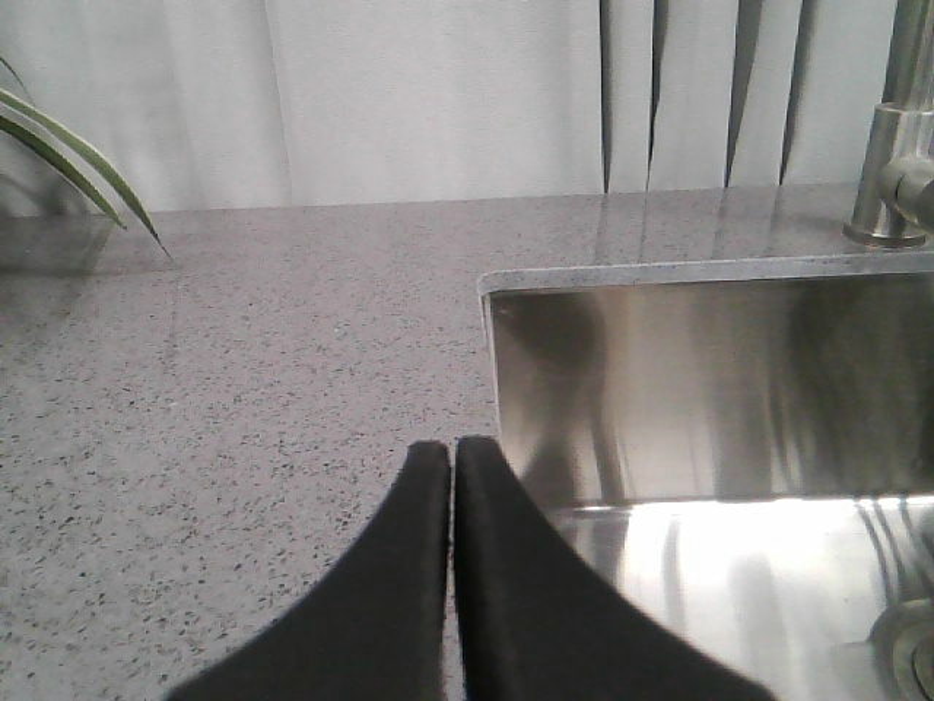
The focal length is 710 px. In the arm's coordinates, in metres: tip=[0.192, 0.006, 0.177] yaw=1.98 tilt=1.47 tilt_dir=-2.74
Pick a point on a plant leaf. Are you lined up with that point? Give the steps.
Plant leaf: at (95, 159)
Going straight down, the gripper lands at: (452, 501)
Offset right in the picture ≈ -0.212 m
Offset up in the picture ≈ 0.350 m
Picture right, in the arm's axes = (cos(yaw), sin(yaw)) = (cos(1.98), sin(1.98)) = (-0.398, 0.917)
Picture up, in the arm's axes = (-sin(yaw), cos(yaw)) = (-0.917, -0.398)
Move = offset right * picture right + offset up * picture up = -0.212 * (-0.398, 0.917) + 0.350 * (-0.917, -0.398) = (-0.237, -0.334) m
Target = tip + move = (0.192, 0.006) + (-0.237, -0.334) = (-0.045, -0.328) m
Distance to move = sqrt((-0.237)^2 + (-0.334)^2) = 0.410 m
Lined up (within 0.02 m)? 0.410 >= 0.02, so no
